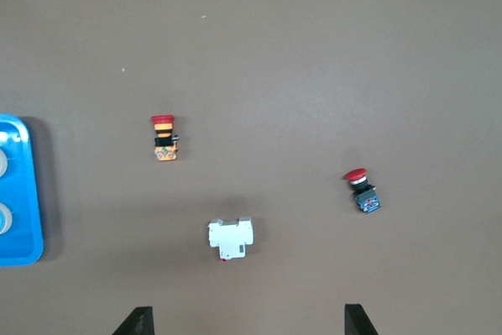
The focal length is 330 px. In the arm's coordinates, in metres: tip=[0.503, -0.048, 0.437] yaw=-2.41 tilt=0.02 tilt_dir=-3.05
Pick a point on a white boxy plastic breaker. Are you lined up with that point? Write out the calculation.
White boxy plastic breaker: pixel (231, 239)
Going straight down, the gripper lands at: (257, 193)
Offset right in the picture ~ -0.049 m
Offset up in the picture ~ -0.077 m
Picture right, in the arm's axes = (cos(yaw), sin(yaw)) = (cos(-2.41), sin(-2.41)) = (-0.744, -0.668)
Picture up, in the arm's axes = (-sin(yaw), cos(yaw)) = (0.668, -0.744)
Move = offset right * picture right + offset up * picture up = -0.049 * (-0.744, -0.668) + (-0.077) * (0.668, -0.744) = (-0.015, 0.090) m
New position = tip + move = (0.503, -0.048) + (-0.015, 0.090) = (0.488, 0.042) m
Length of the move = sqrt((-0.015)**2 + 0.090**2) = 0.091 m
Lined up (within 0.02 m)? 0.091 >= 0.02, so no
